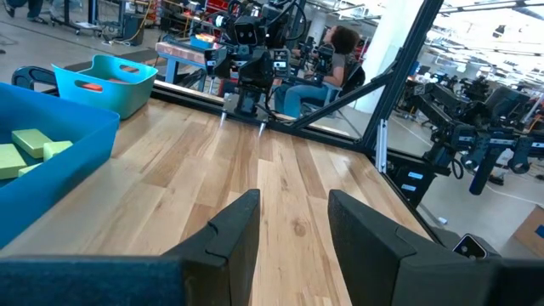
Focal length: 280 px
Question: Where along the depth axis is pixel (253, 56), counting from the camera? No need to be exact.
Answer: 570 millimeters

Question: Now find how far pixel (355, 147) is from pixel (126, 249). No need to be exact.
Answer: 653 millimeters

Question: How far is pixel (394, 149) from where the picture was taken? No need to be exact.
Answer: 852 millimeters

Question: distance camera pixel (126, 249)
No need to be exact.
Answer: 285 millimeters

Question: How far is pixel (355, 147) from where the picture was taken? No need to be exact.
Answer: 794 millimeters

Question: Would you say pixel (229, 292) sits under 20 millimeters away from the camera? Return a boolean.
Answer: False

